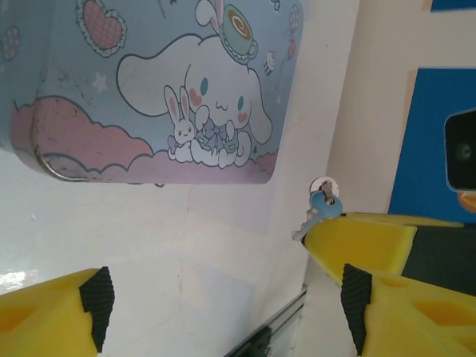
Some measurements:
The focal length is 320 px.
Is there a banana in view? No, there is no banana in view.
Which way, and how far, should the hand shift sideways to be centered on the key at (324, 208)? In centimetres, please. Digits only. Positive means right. 4.2
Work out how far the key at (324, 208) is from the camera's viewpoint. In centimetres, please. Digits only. 13.3
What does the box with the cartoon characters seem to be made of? Metal, probably tin
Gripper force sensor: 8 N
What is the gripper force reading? 8 N
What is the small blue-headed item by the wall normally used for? Opening a lock
